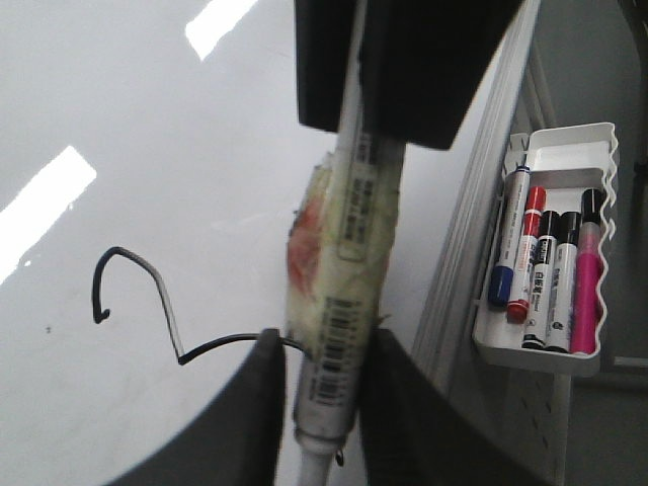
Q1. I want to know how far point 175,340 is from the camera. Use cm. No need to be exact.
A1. 19 cm

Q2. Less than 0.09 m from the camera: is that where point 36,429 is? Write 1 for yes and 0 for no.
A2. 0

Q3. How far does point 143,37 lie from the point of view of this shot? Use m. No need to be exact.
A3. 0.26 m

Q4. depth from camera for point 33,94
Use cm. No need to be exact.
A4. 22 cm

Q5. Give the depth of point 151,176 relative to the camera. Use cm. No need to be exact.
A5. 22 cm

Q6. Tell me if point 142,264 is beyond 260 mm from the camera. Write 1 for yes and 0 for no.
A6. 0

